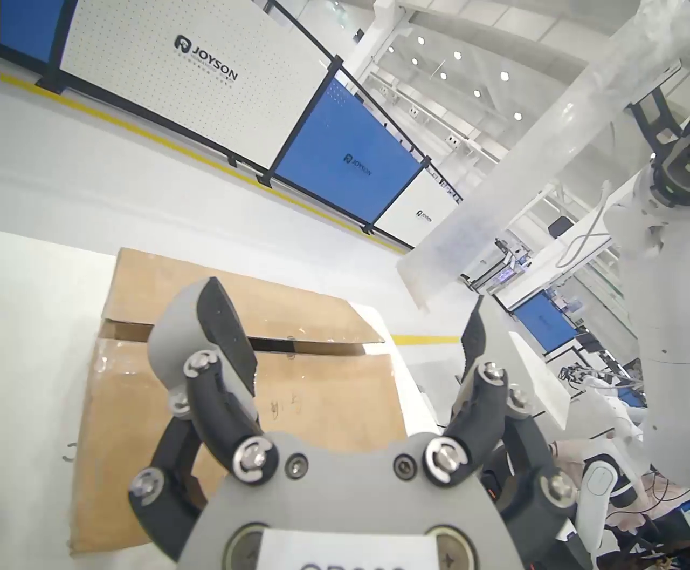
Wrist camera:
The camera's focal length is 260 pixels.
(1) Is the spot at pixel (192, 93) less than 2.6 meters out from the lens?
Solution: yes
(2) Is the spot at pixel (310, 170) less than 2 meters out from the lens?
Solution: no
(3) Is the spot at pixel (145, 158) less than 4 meters out from the lens?
Solution: yes
